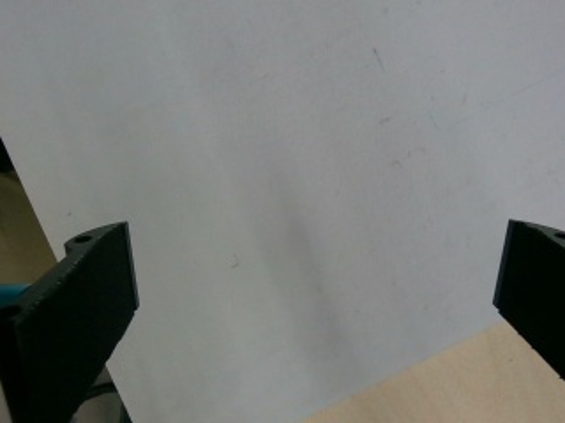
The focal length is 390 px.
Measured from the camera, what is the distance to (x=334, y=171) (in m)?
0.240

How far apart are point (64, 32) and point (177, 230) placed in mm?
147

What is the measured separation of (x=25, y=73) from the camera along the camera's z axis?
9.45 inches

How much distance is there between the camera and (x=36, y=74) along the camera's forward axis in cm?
24.0

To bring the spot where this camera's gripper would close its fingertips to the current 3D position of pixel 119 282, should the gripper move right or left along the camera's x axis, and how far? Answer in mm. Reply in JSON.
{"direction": "left", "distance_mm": 46}

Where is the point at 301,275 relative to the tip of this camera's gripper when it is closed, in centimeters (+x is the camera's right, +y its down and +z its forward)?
(0.5, 3.3, 12.5)

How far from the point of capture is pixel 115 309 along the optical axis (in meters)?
0.090

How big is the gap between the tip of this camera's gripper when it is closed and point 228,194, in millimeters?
133

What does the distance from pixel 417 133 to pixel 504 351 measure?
0.158 meters

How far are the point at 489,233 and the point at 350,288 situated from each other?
9.3cm

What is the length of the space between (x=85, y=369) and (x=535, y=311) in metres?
0.098

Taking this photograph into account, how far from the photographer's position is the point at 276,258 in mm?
238

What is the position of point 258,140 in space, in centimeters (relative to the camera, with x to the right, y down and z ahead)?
(-1.5, -4.5, 24.0)

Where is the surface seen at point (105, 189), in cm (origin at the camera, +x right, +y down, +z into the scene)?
(-11.2, -1.4, 23.8)

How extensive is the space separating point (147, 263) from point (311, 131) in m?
0.131

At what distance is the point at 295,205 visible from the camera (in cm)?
23.9

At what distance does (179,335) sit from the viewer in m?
0.235

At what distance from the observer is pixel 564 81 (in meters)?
0.244

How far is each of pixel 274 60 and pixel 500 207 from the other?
6.63 inches

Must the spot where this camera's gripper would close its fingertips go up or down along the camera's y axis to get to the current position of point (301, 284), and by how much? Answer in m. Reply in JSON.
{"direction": "down", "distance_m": 0.039}

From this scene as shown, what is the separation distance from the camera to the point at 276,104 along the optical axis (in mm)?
241

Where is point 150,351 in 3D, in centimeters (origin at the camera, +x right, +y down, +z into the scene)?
(-8.1, 8.7, 23.4)
